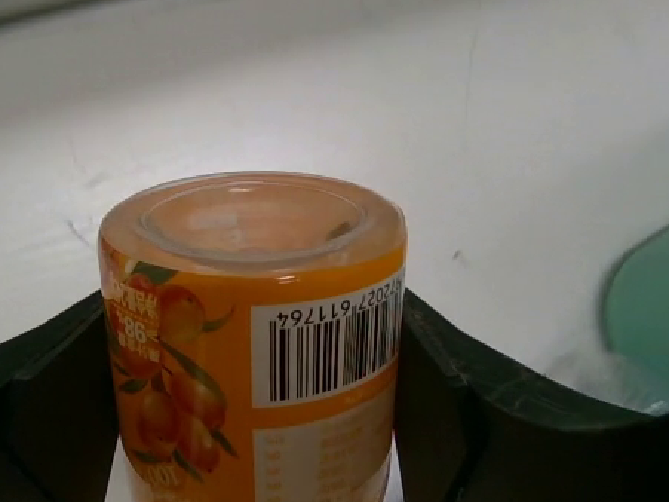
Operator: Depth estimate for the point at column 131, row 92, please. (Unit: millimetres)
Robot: Somewhere near 275 millimetres.
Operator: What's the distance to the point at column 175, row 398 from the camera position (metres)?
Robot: 0.098 metres or so.
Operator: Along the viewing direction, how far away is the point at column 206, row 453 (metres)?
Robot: 0.099 metres.
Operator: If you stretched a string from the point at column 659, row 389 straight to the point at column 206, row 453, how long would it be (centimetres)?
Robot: Roughly 27.1 centimetres in a straight line.
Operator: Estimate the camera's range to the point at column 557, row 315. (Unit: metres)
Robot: The point at column 557, row 315 sits about 0.328 metres away.
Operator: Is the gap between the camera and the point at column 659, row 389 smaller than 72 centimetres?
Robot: Yes
